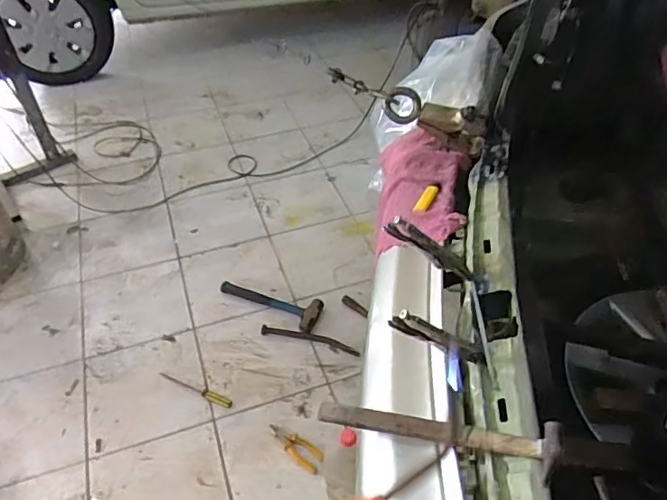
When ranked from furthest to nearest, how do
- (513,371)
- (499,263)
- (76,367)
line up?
(76,367), (499,263), (513,371)

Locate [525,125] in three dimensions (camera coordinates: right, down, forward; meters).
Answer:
(0.440, -0.287, 1.232)

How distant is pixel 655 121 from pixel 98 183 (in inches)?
72.58

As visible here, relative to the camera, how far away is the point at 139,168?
2171 millimetres

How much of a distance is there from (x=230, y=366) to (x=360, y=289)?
0.47 m

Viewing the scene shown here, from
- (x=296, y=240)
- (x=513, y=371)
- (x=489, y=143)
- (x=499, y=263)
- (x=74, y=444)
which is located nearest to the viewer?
(x=513, y=371)

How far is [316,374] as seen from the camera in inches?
58.35

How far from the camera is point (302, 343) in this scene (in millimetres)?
1542

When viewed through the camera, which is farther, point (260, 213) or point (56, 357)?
point (260, 213)

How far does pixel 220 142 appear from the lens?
2223mm

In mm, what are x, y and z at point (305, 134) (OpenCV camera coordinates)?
(-123, -520, 2409)

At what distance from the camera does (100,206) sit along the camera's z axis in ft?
6.52

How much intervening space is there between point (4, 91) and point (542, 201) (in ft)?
6.69

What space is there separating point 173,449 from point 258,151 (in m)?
1.28

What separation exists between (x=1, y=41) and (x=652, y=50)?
210.3cm

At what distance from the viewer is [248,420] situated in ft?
4.51

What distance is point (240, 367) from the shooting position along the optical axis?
1.50 meters

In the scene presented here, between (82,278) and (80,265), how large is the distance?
4.8 centimetres

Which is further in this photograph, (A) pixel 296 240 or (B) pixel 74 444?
(A) pixel 296 240

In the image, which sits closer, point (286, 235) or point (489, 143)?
point (489, 143)

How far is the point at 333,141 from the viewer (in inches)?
93.89

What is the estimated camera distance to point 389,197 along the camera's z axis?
109.1 centimetres

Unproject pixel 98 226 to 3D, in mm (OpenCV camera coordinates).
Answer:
(-827, -81, 1898)
